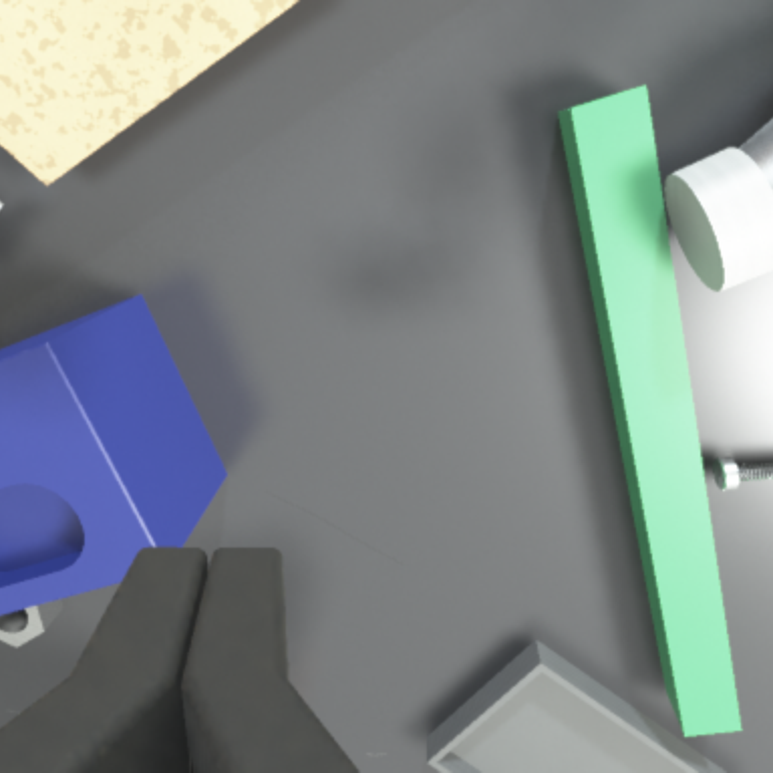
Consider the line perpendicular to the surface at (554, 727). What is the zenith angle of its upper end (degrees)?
0°
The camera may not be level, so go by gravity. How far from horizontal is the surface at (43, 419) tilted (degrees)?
0°
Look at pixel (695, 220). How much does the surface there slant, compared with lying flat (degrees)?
90°
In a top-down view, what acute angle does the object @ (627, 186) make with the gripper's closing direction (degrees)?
72°
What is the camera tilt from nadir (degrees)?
20°
